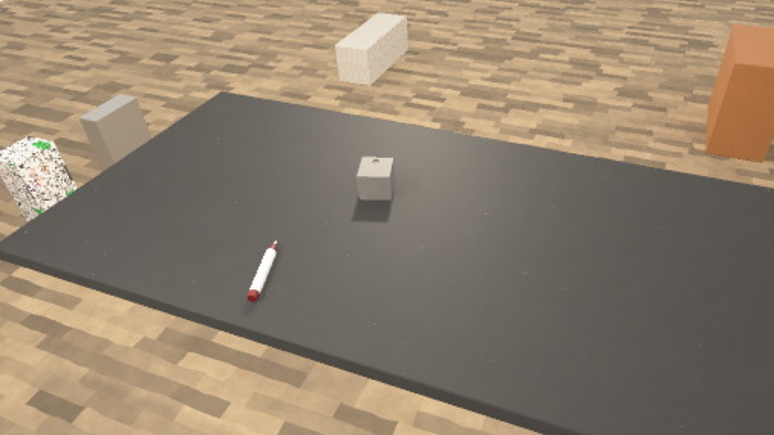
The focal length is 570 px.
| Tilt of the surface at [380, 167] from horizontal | 1 deg |
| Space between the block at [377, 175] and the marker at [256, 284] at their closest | 7.1 inches |
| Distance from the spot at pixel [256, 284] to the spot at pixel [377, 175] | 11.6 inches |
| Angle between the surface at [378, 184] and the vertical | 2 deg |
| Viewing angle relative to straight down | 52 deg |
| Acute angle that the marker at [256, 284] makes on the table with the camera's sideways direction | 83 deg |
